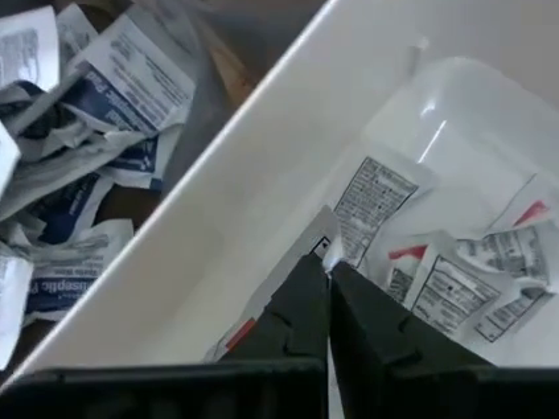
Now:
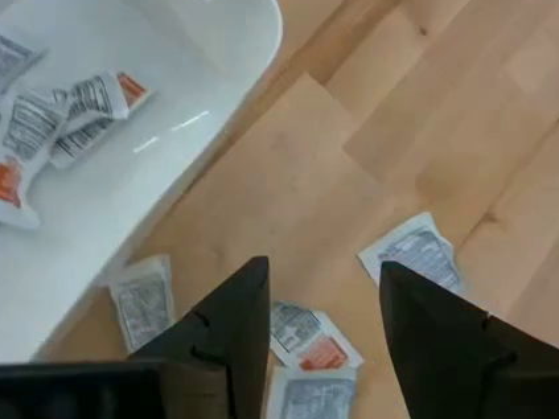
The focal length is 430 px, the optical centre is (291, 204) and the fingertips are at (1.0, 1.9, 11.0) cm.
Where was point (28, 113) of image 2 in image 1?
[452, 283]
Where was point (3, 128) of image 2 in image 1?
[411, 297]
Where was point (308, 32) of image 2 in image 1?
out of view
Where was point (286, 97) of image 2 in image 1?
out of view
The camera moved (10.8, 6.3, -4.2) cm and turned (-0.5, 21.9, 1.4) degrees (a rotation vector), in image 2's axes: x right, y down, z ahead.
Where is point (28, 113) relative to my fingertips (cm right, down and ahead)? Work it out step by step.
Match in image 1: (452, 283)
Lens distortion: small
Without the rotation = (452, 283) rotated by (0.5, -21.9, -1.4) degrees = (282, 272)
Shift in x = 282 − 28 = 254 px
Pixels from centre = 282 − 291 = -9 px
Depth = (focal length × move right − pixels from centre × move ahead) / shift = (430 × 10.8 − (-9) × (-4.2)) / 254 = (4644 − 37.8) / 254 = 4606.2 / 254 = 18.1 cm
Right of the camera = (x − centre x) × depth / focal length = (28 − 291) × 18.1 / 430 = -11.1 cm
Down from the camera = (y − centre y) × depth / focal length = (113 − 204) × 18.1 / 430 = -3.8 cm
Offset = (right, down, depth) − fingertips = (-11.1, -3.8, 18.1) − (1.0, 1.9, 11.0) = (-12.1, -5.7, 7.1) cm
Between the fingers? no
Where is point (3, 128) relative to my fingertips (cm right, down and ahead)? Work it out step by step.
Match in image 1: (411, 297)
Lens distortion: small
Without the rotation = (411, 297) rotated by (0.5, -21.9, -1.4) degrees = (246, 289)
Shift in x = 246 − 3 = 243 px
Pixels from centre = 246 − 291 = -45 px
Depth = (focal length × move right − pixels from centre × move ahead) / shift = (430 × 10.8 − (-45) × (-4.2)) / 243 = (4644 − 189) / 243 = 4455 / 243 = 18.3 cm
Right of the camera ≈ -12.5 cm
Down from the camera ≈ -3.2 cm
Offset = (right, down, depth) − fingertips = (-12.5, -3.2, 18.3) − (1.0, 1.9, 11.0) = (-13.5, -5.1, 7.3) cm
Between the fingers? no
